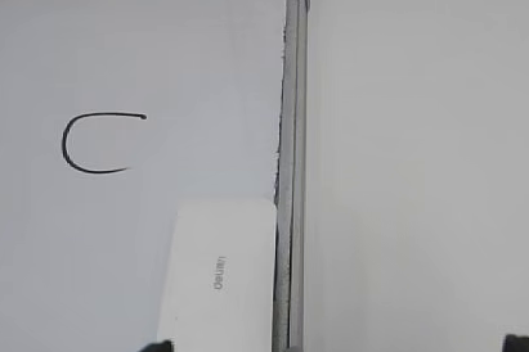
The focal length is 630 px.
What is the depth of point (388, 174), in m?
0.458
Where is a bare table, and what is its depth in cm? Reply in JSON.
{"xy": [473, 158], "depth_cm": 47.0}
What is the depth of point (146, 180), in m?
0.435
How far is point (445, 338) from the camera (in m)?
0.378
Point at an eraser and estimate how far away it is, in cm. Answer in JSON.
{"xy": [219, 293], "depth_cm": 36.1}
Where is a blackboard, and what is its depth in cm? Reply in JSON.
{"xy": [9, 288], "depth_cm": 38.1}
